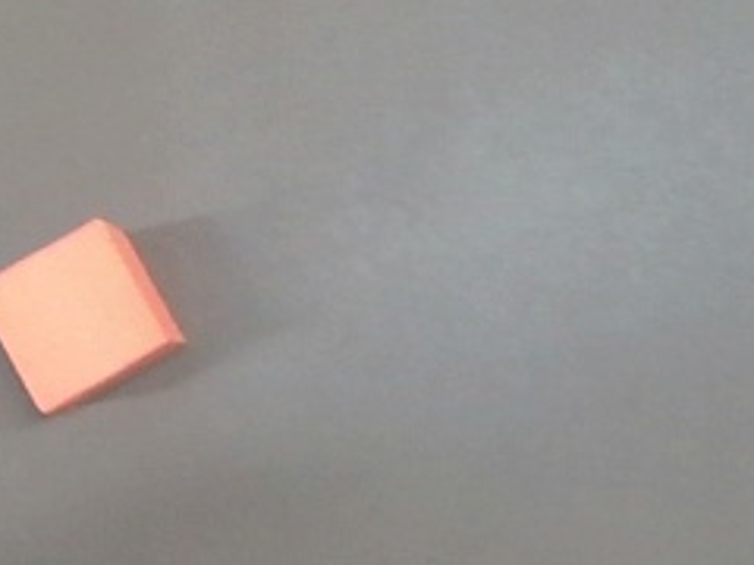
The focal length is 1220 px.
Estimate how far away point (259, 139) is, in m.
0.557
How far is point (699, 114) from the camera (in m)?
0.552
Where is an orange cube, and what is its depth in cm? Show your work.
Pixel: (76, 315)
Edges: (8, 355), (150, 275)
Apparent size = sqrt((150 - 8)**2 + (355 - 275)**2) = 163 px
True size ~ 6.8 cm
Depth = focal length * true size / apparent size = 1220 * 6.8 / 163 = 50.9 cm
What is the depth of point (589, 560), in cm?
56.9
